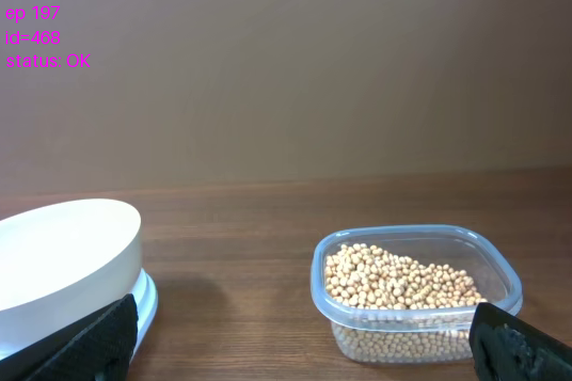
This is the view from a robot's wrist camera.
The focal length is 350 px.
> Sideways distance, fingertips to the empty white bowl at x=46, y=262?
11 inches left
